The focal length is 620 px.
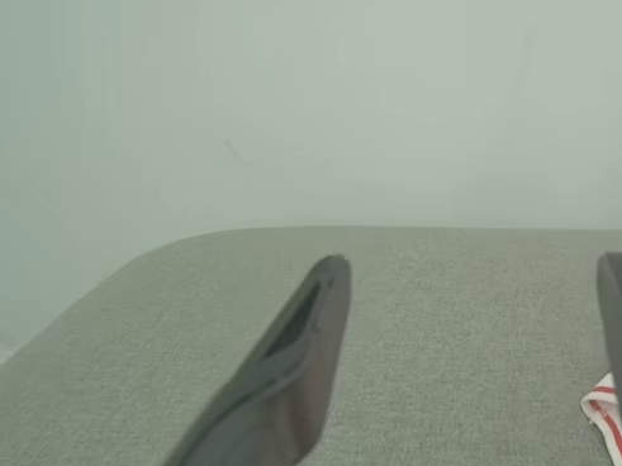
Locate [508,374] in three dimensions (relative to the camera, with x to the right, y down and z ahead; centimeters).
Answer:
(10.4, 7.6, 31.2)

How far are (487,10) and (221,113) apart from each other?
1.027 ft

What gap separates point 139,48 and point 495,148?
1.314 ft

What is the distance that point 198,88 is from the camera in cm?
73.0

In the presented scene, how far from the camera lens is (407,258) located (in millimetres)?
464

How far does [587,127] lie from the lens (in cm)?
61.1

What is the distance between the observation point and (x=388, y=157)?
2.271ft

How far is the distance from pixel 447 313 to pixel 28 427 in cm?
23.8

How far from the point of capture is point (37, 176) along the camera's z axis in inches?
32.99

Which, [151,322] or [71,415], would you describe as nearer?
[71,415]

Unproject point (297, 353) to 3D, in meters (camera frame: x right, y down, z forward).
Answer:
(-0.002, 0.017, 0.089)

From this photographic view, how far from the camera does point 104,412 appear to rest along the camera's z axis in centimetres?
36.1

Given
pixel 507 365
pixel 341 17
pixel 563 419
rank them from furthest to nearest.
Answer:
1. pixel 341 17
2. pixel 507 365
3. pixel 563 419

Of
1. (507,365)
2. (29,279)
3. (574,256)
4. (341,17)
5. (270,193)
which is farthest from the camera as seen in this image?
(29,279)

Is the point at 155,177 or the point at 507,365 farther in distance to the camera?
the point at 155,177

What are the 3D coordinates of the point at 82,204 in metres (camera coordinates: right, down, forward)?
(-0.268, -0.033, 0.835)

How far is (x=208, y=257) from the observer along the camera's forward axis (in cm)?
53.6

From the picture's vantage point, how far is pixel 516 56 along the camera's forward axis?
23.93 inches

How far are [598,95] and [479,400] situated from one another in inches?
16.91

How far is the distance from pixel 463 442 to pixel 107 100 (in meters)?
0.623

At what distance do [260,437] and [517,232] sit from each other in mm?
440

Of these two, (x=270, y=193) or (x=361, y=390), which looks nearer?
(x=361, y=390)

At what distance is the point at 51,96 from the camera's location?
790 millimetres
